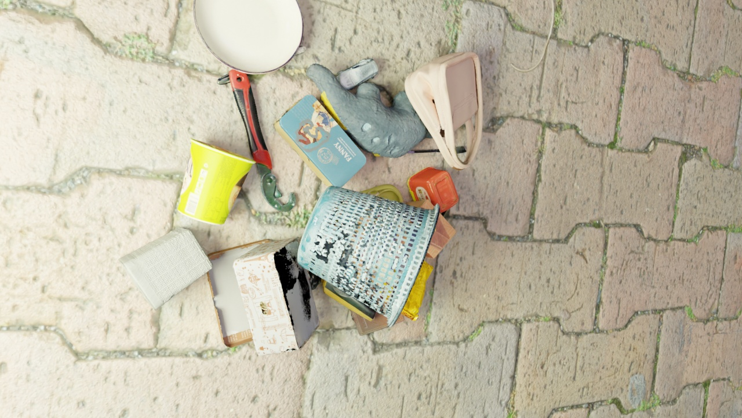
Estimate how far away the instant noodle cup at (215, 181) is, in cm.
89.7
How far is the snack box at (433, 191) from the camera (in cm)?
112.2
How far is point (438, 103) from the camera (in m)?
1.044
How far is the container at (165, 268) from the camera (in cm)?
87.6
